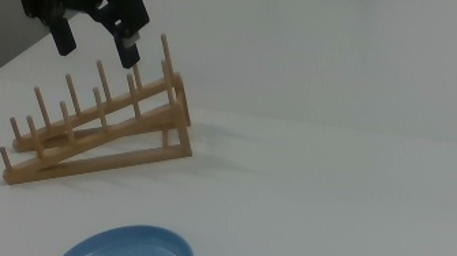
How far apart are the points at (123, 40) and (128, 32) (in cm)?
2.3
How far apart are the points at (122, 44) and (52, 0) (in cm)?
8.4
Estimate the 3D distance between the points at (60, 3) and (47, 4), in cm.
1.5
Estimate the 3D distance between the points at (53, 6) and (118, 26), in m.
0.076
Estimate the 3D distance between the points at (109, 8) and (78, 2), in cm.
3.1
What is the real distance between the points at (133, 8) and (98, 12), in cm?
3.4
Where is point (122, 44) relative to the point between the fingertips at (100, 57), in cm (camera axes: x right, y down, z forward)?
3.0, -0.8, -4.7
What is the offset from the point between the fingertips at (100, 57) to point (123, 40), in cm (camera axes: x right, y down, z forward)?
3.2, -1.2, -5.1
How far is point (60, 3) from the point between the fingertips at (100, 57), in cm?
7.2
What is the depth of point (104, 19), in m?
0.819
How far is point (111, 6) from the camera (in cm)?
82.5
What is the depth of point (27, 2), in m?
0.871
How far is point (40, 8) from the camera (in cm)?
88.2
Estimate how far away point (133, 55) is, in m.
0.842
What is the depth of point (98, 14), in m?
0.814
